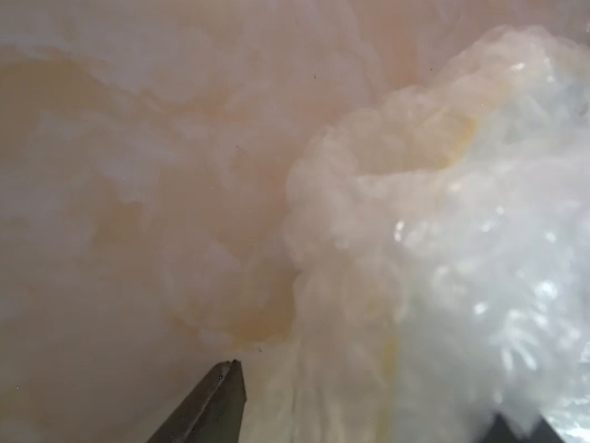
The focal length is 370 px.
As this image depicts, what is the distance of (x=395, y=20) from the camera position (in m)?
0.12

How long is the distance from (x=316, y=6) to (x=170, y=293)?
82 millimetres

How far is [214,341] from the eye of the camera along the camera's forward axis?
104 mm

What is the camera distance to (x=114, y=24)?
81 millimetres

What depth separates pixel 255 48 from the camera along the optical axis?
0.10 meters

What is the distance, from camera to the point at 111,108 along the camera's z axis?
83 millimetres

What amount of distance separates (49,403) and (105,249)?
1.20 inches

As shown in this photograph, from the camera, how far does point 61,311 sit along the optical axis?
0.09 metres

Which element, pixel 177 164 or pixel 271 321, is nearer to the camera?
pixel 177 164

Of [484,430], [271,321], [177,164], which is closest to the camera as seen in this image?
[484,430]

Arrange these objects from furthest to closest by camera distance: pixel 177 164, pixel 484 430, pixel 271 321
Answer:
1. pixel 271 321
2. pixel 177 164
3. pixel 484 430

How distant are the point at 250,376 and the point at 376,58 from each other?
9.9 centimetres

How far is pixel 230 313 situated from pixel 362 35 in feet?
0.29

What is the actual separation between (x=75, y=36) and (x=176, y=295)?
0.06 m

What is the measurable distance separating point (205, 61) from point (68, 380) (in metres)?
0.07

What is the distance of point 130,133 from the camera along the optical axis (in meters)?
0.09

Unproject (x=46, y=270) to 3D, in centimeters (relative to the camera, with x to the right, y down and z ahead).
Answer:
(-4.8, 0.8, 8.3)

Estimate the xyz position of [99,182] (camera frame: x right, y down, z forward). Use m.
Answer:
(-0.040, -0.008, 0.085)

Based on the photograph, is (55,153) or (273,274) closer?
(55,153)

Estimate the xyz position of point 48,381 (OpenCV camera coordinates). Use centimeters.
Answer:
(-4.9, 3.0, 8.7)

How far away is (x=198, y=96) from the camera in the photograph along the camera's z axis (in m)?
0.09

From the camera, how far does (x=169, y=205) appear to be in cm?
9.3
